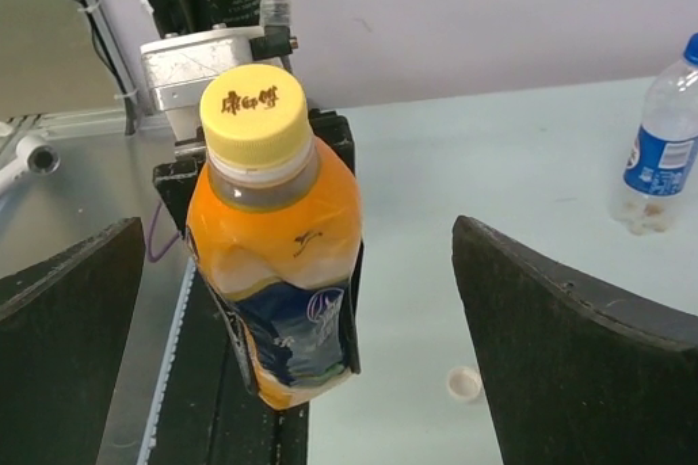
For the yellow cap, the width is 28 mm.
In the real scene, the bottle seen at (275,204) and the yellow cap seen at (255,105) are separated by 31 mm, point to point.
As far as I can tell, the yellow cap is 145 mm from the camera.
